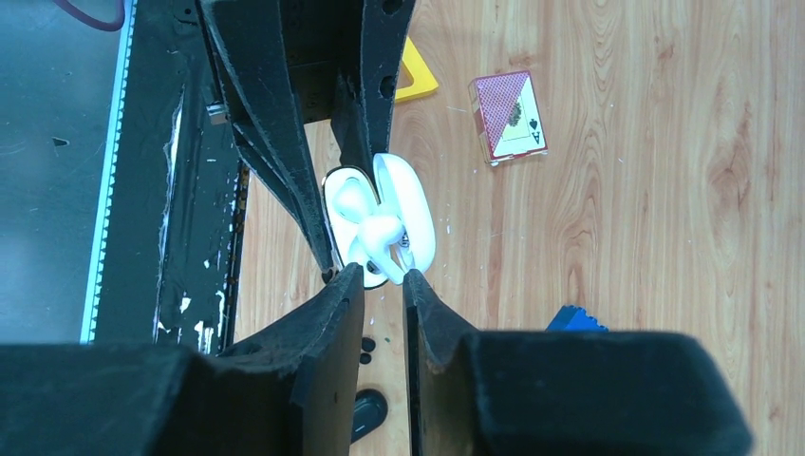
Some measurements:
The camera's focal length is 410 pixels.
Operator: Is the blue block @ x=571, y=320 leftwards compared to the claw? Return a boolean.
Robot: false
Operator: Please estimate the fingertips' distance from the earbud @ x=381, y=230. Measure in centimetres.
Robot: 1.9 centimetres away.
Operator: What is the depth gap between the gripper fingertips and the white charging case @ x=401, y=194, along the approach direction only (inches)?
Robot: 1.2 inches ahead.
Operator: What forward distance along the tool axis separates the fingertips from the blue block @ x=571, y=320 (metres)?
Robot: 0.111 metres from the fingertips.
